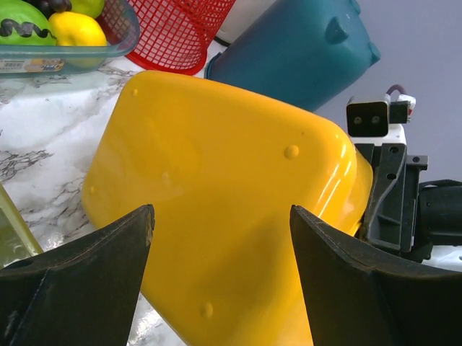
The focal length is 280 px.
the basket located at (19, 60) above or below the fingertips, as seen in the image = above
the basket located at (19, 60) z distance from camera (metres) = 0.325
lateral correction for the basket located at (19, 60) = left
